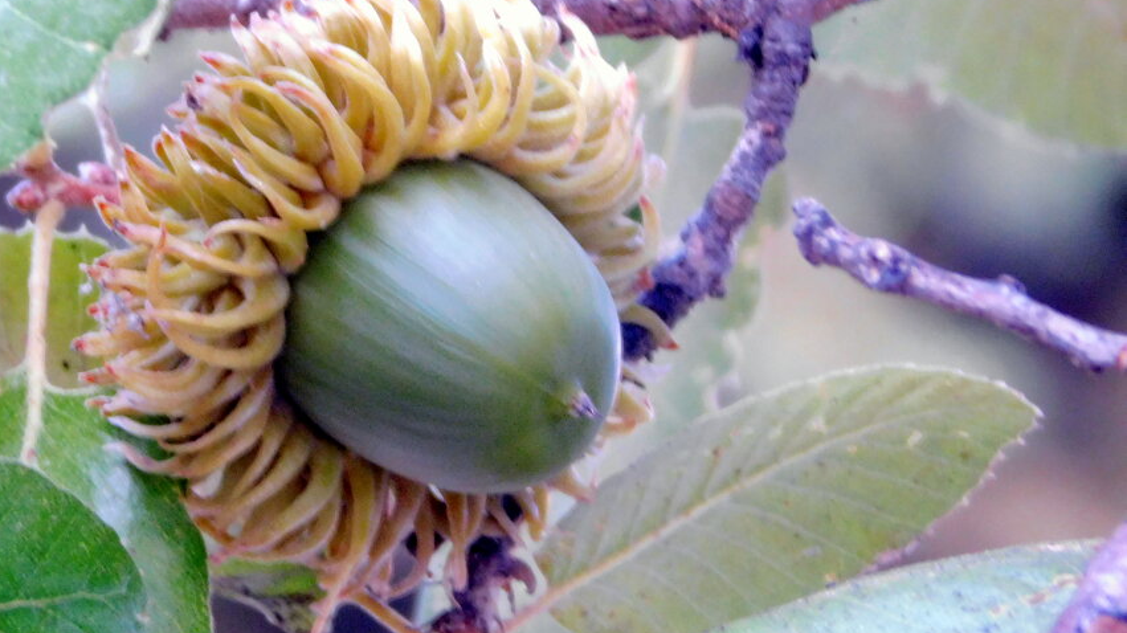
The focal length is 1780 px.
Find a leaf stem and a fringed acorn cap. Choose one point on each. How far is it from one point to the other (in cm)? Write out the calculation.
Leaf stem: pixel (39, 323), depth ~ 11.6 cm
Fringed acorn cap: pixel (297, 186), depth ~ 10.6 cm
Offset in the image plane ~ 1.9 cm
Depth offset = 11.6 - 10.6 = 1.0 cm
Total distance = sqrt(offset in the image plane**2 + depth offset**2) = sqrt(1.9**2 + 1.0**2) = 2.1 cm
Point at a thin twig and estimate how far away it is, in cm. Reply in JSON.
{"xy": [734, 182], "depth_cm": 11.5}
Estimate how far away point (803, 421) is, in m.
0.12
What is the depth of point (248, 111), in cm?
10.5
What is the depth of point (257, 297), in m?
0.10
